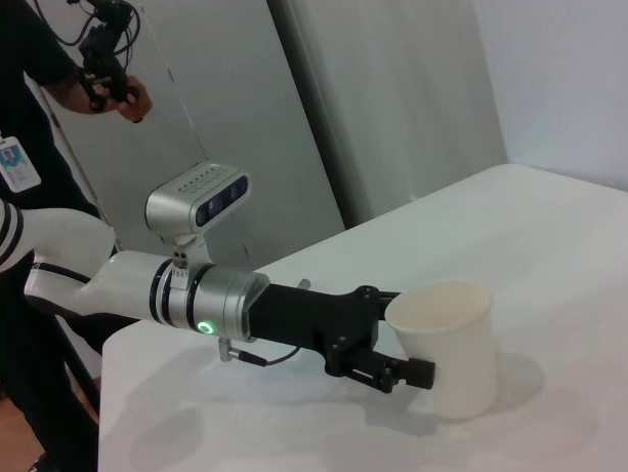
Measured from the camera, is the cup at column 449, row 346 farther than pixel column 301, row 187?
No
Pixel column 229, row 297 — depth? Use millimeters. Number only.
477
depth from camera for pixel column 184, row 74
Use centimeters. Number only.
220.4
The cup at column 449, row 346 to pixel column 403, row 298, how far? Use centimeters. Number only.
6.9
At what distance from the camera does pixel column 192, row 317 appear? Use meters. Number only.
0.485
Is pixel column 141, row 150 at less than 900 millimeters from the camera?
No
